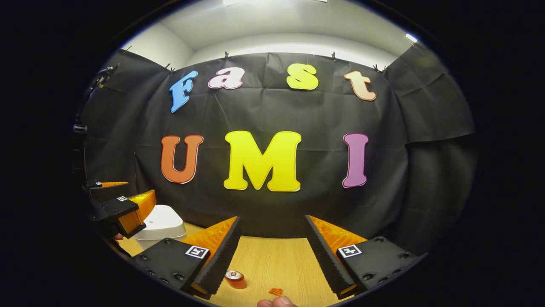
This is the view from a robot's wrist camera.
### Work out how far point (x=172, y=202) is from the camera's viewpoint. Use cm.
62.1 centimeters.

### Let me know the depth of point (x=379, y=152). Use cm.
61.6 centimeters.

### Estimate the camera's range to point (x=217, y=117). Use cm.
65.2 centimeters.

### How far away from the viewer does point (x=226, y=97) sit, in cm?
65.3 centimeters.

